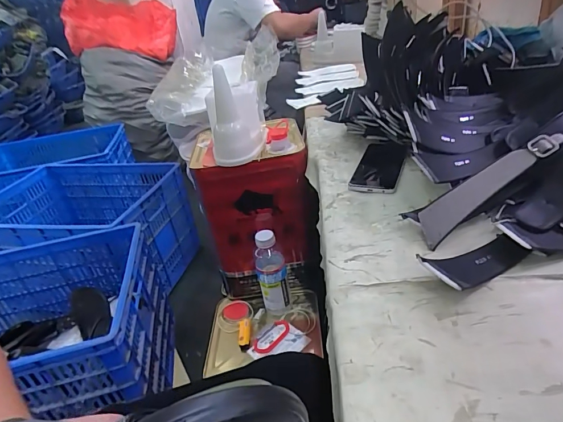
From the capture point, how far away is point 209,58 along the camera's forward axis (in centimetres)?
164.3

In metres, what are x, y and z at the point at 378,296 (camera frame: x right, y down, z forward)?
(0.102, 0.090, 0.395)

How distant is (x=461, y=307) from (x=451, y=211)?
13.1cm

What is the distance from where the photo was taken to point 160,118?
1.18 meters

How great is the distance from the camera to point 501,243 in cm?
42.3

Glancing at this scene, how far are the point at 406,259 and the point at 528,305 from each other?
128 millimetres

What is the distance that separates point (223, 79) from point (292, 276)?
45.9cm

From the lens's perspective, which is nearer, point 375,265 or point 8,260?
point 375,265

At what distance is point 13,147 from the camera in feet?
7.73

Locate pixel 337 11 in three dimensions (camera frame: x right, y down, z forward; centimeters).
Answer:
(38.6, -135.9, 255.6)

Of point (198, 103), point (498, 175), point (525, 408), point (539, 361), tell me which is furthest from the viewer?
point (198, 103)

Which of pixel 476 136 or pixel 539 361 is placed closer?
pixel 539 361

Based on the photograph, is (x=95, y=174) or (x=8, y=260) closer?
(x=8, y=260)

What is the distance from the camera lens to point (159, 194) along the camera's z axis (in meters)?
1.46

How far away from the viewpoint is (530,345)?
32.3 centimetres

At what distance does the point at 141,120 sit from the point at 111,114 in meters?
0.19

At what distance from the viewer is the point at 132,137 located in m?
2.47

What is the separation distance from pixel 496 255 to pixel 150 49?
2.54 metres

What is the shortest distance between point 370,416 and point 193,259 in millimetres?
1479

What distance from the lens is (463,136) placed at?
53.7 centimetres

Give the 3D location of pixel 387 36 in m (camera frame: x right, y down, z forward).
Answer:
(0.206, -0.339, 0.727)

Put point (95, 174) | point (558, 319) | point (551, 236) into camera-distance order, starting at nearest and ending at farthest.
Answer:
point (558, 319), point (551, 236), point (95, 174)

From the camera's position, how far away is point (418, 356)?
328 mm
